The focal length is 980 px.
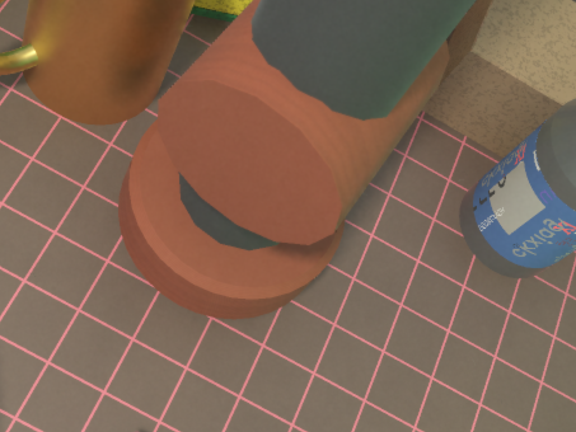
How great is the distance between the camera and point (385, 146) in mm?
342

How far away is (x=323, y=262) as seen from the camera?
1.418ft

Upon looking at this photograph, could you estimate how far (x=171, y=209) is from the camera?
41.6 cm

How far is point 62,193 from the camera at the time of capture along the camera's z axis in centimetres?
44.1

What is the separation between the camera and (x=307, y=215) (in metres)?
0.34

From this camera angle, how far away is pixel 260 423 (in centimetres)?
42.7

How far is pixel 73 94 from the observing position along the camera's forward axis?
0.44 meters

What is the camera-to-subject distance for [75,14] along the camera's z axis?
1.277 feet
